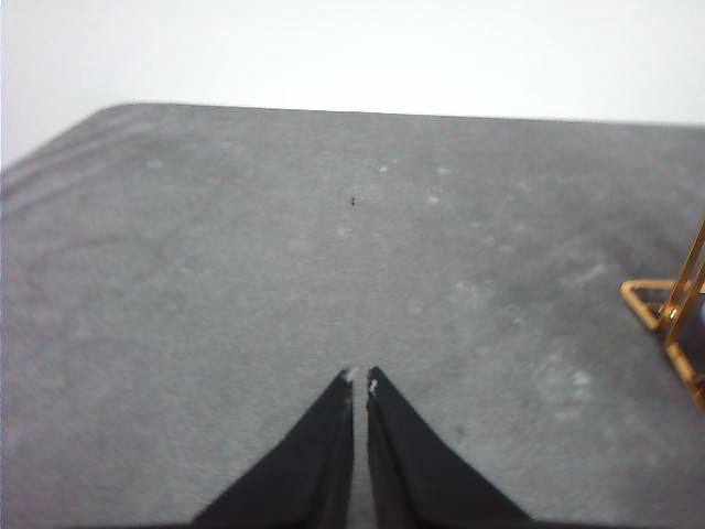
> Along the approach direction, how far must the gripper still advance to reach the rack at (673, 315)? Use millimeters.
Along where the gripper points, the separation between its tips and the rack at (673, 315) is 174 millimeters.
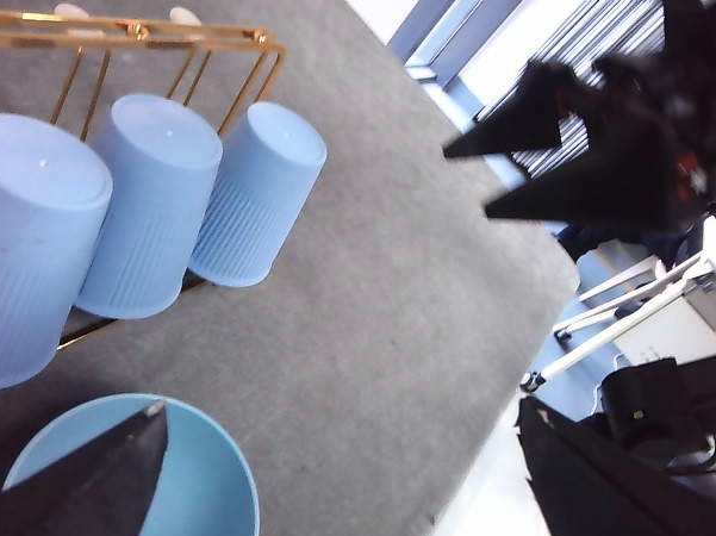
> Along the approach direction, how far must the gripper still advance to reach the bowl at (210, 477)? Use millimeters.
Along where the gripper points, the separation between its tips and the bowl at (210, 477) is 142 millimeters.
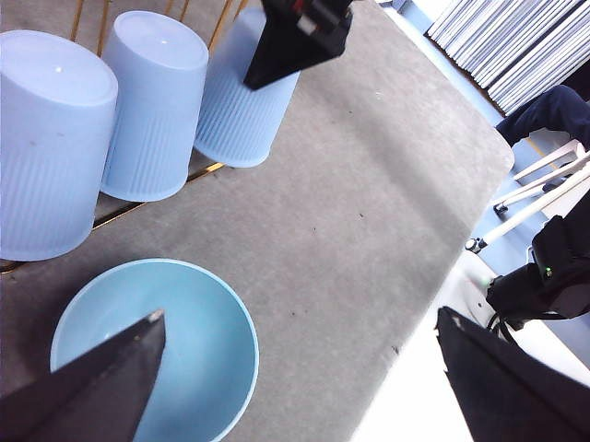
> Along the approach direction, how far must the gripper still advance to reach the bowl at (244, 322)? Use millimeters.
Along where the gripper points, the separation between its tips and the bowl at (244, 322) is 142 millimeters.
